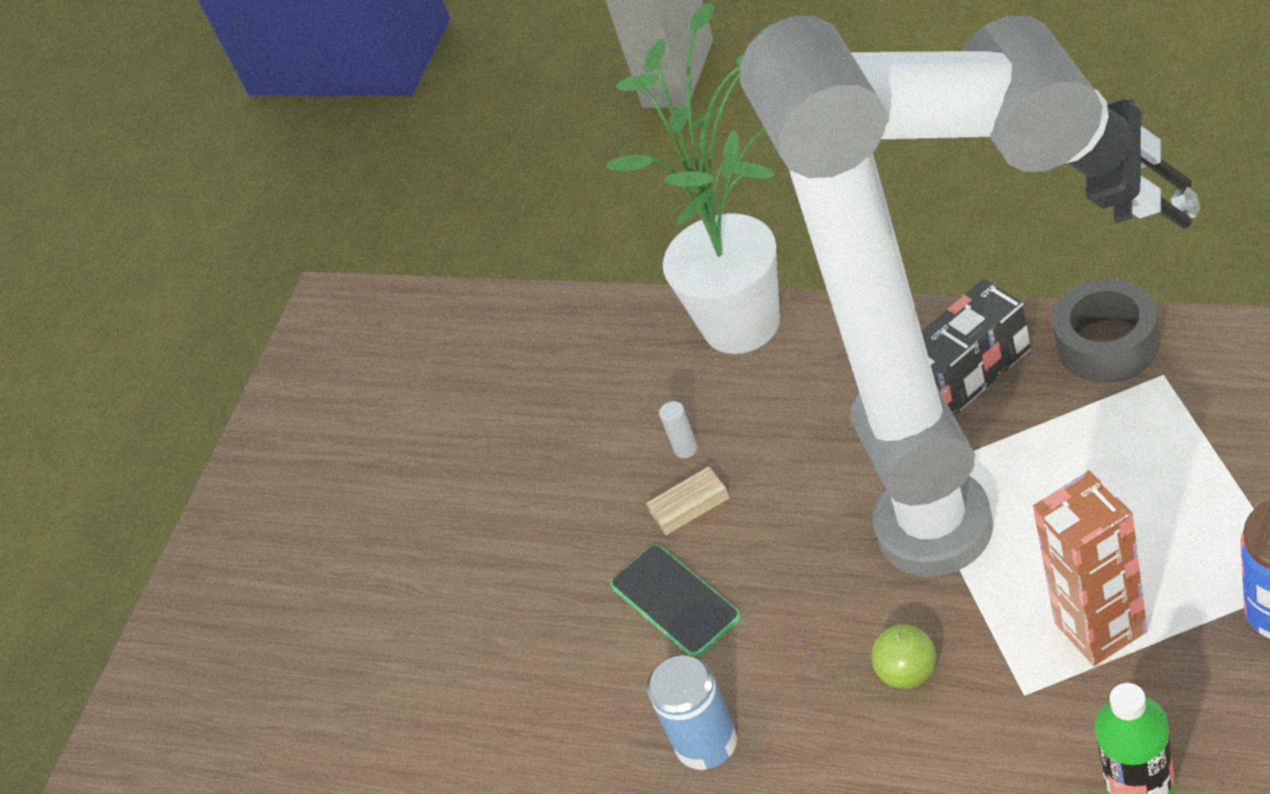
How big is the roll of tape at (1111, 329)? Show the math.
True span ≈ 11.1 cm
Endpoints: (1054, 337), (1157, 324)
Span in pixels = √((1157 − 1054)² + (337 − 324)²) = 104 px
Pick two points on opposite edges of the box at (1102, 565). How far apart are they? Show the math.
True span ≈ 9.3 cm
Endpoints: (1046, 576), (1139, 559)
Span in pixels = √((1139 − 1046)² + (576 − 559)²) = 95 px
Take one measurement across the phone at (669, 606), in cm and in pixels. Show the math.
True span ≈ 7.3 cm
Endpoints: (654, 625), (696, 575)
Span in pixels = √((696 − 654)² + (625 − 575)²) = 65 px
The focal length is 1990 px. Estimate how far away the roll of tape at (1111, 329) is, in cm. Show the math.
Distance = focal length × true span / span in pixels = 1990 × 11.1 / 104 = 212.4 cm
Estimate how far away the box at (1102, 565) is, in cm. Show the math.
Distance = focal length × true span / span in pixels = 1990 × 9.3 / 95 = 194.8 cm
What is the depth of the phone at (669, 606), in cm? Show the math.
Distance = focal length × true span / span in pixels = 1990 × 7.3 / 65 = 223.5 cm
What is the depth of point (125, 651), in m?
2.339
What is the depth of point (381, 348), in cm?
255.5
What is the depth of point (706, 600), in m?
2.159
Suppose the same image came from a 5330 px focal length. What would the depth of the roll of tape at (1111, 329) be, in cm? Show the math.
Distance = focal length × true span / span in pixels = 5330 × 11.1 / 104 = 568.9 cm
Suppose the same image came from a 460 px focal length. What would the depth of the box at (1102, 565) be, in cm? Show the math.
Distance = focal length × true span / span in pixels = 460 × 9.3 / 95 = 45.0 cm
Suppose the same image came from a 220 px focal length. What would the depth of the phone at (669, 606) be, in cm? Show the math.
Distance = focal length × true span / span in pixels = 220 × 7.3 / 65 = 24.7 cm
